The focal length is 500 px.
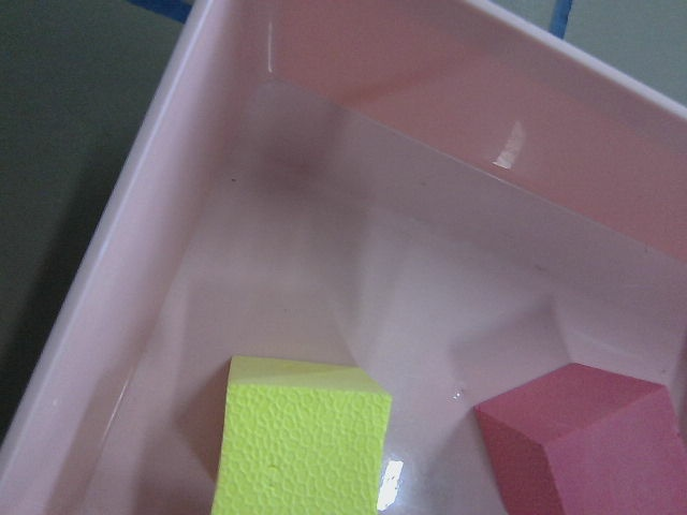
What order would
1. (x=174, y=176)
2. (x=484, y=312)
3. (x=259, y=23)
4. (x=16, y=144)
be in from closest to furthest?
(x=174, y=176)
(x=259, y=23)
(x=16, y=144)
(x=484, y=312)

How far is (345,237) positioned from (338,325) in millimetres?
43

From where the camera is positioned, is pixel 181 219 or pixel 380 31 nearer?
pixel 380 31

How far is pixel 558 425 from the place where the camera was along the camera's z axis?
20.6cm

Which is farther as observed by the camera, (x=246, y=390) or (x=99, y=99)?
(x=99, y=99)

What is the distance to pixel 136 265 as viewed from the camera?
16.6 centimetres

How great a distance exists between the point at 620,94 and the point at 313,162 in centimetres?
13.2

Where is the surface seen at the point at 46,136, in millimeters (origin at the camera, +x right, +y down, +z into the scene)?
(-132, -55, 221)

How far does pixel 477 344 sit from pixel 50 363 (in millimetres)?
193

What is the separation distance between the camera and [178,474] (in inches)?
8.89

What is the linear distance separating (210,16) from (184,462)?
7.30 inches

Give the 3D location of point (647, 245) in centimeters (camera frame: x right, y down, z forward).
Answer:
(16.9, -0.9, 27.8)

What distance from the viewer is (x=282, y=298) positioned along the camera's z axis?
23.8 centimetres

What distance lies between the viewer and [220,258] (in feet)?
0.766

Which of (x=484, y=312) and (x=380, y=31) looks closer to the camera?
(x=380, y=31)

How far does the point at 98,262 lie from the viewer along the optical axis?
5.21 inches

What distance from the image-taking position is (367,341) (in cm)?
24.6

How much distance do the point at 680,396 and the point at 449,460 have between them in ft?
0.465

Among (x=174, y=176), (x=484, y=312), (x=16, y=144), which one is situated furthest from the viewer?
(x=484, y=312)

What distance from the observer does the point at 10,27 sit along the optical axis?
0.720ft

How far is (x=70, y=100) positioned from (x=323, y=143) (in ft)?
0.380

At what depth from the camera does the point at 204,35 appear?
144 mm

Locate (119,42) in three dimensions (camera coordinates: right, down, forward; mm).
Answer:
(-103, -100, 228)
